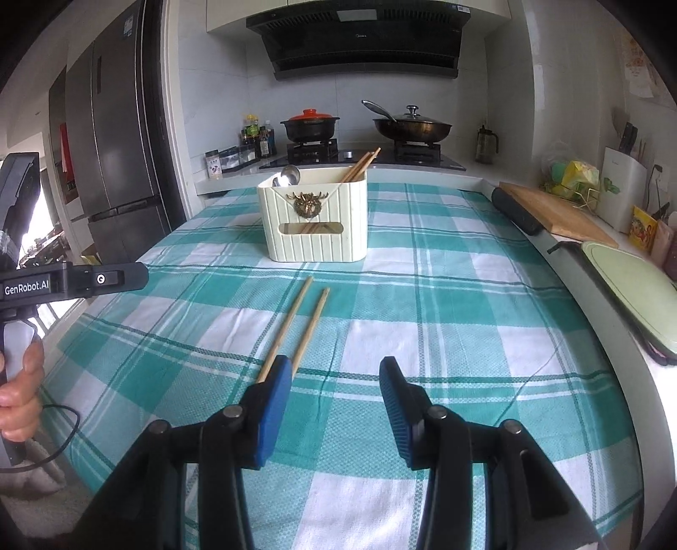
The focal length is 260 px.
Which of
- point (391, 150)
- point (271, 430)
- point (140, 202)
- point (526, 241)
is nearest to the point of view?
point (271, 430)

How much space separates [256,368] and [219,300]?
0.142m

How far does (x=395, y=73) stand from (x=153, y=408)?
1466 millimetres

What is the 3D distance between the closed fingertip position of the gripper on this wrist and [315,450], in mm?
101

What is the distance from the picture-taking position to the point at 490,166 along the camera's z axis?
89.0cm

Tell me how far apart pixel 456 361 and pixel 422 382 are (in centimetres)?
4.4

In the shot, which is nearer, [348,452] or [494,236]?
[348,452]

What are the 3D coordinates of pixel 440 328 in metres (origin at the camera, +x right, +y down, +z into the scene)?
(0.119, 0.040, 0.274)

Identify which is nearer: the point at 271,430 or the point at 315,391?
the point at 271,430

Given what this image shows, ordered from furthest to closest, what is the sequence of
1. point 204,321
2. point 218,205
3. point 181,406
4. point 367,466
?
1. point 218,205
2. point 204,321
3. point 181,406
4. point 367,466

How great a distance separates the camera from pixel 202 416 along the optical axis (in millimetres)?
199

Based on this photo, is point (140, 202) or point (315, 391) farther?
point (140, 202)

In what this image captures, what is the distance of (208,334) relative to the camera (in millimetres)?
289

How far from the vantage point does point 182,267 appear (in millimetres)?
429

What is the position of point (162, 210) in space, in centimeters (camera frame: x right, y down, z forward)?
(-71.4, -34.3, 86.9)

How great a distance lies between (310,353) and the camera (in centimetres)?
26.0

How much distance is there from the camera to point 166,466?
0.048 meters

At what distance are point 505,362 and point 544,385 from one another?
0.055m

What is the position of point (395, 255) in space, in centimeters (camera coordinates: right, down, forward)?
(9.8, -6.0, 40.6)

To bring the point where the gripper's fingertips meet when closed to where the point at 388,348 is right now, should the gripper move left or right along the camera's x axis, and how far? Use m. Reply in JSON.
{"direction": "right", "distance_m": 0.054}

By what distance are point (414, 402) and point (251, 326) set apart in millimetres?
247

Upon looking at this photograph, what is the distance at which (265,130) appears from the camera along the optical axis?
1110 millimetres

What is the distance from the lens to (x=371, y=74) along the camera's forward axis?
0.932 meters

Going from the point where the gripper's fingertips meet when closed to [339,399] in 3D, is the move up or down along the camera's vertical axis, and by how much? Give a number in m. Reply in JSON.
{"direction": "down", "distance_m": 0.057}

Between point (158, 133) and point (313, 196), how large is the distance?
83.5 centimetres

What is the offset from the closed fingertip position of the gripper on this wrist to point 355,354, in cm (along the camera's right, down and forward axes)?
(2.0, 2.6, 12.6)

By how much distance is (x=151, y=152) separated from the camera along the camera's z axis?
28.17 inches
